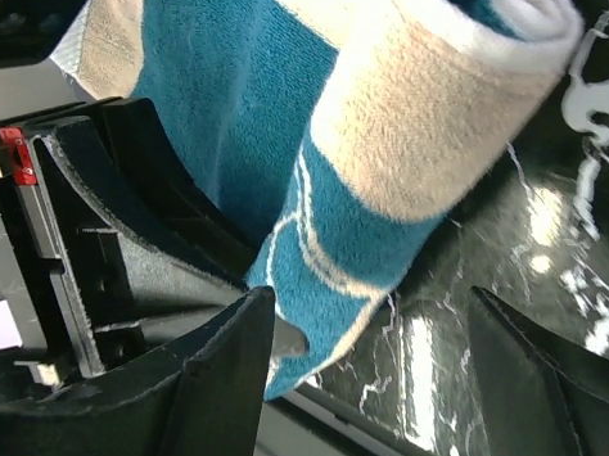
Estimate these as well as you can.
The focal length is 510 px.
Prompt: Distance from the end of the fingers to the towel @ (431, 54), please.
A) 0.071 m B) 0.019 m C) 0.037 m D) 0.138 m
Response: A

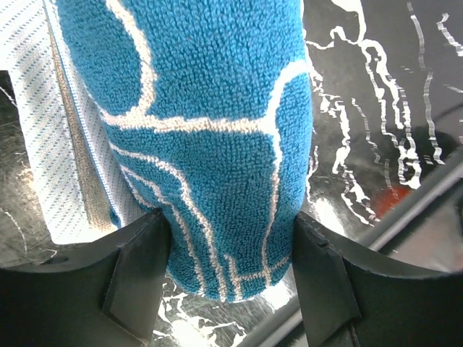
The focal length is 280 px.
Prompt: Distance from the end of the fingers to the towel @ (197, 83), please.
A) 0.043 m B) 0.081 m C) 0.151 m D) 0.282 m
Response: B

